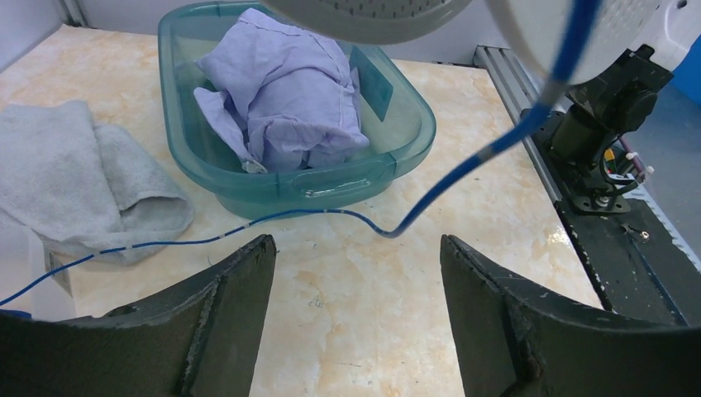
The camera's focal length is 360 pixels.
the grey towel @ (88, 190) side-to-side offset from the gripper axis: 237 mm to the left.
the grey towel @ (88, 190) offset from the jaw tips along pointing direction: 125 mm.
